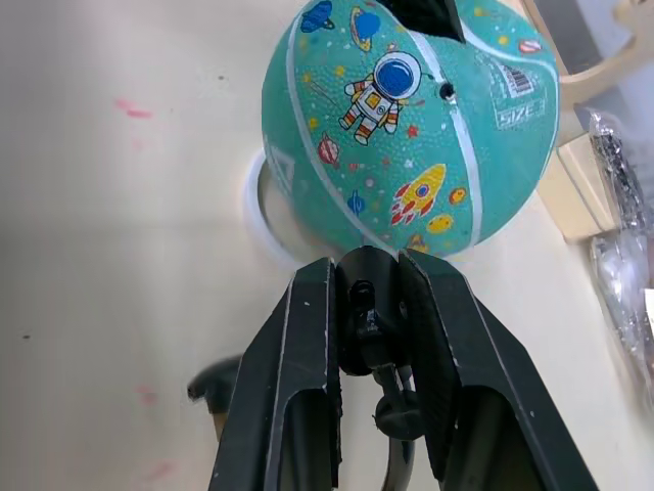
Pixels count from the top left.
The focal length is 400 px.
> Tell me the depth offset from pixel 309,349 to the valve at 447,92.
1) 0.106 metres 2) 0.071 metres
1) 0.106 metres
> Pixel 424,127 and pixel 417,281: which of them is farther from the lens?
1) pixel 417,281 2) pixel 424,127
2) pixel 424,127
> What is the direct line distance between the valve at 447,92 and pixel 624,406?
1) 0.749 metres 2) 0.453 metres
2) 0.453 metres
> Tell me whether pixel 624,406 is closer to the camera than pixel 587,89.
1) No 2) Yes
2) Yes
